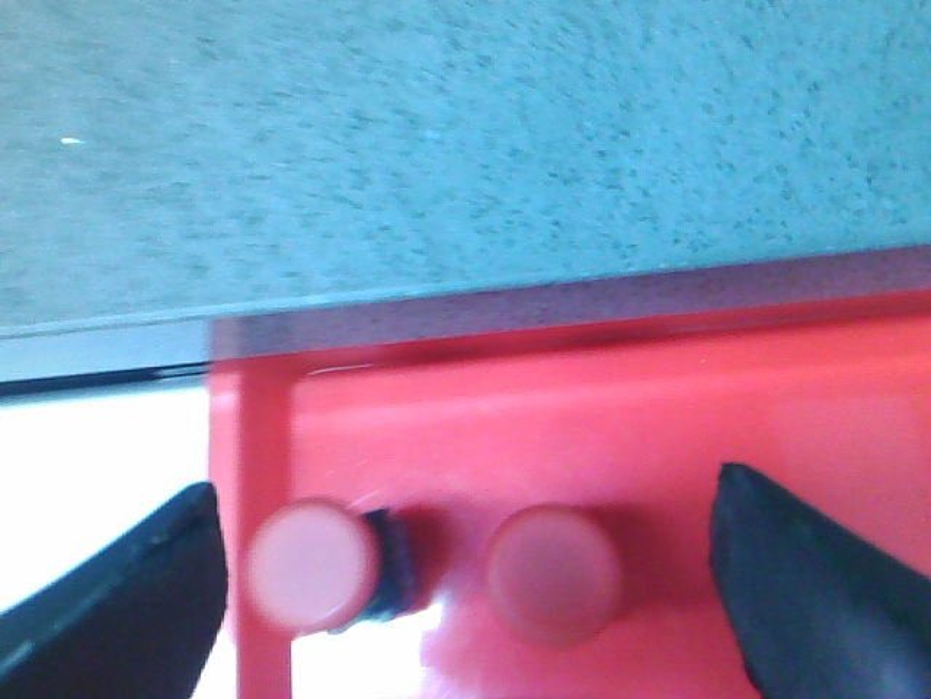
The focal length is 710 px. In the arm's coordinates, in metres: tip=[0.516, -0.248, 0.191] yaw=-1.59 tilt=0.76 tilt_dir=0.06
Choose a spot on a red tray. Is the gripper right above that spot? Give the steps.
Red tray: pixel (616, 418)
Where the gripper would land: (502, 572)
Offset right in the picture ≈ 0.044 m
Offset up in the picture ≈ 0.061 m
Picture right, in the arm's axes = (cos(yaw), sin(yaw)) = (cos(-1.59), sin(-1.59)) = (-0.019, -1.000)
Picture up, in the arm's axes = (-sin(yaw), cos(yaw)) = (1.000, -0.019)
Move = offset right * picture right + offset up * picture up = 0.044 * (-0.019, -1.000) + 0.061 * (1.000, -0.019) = (0.060, -0.045) m
Target = tip + move = (0.516, -0.248) + (0.060, -0.045) = (0.576, -0.293) m
Length of the move = sqrt(0.060^2 + (-0.045)^2) = 0.075 m
Lined up (within 0.02 m)? 0.075 >= 0.02, so no
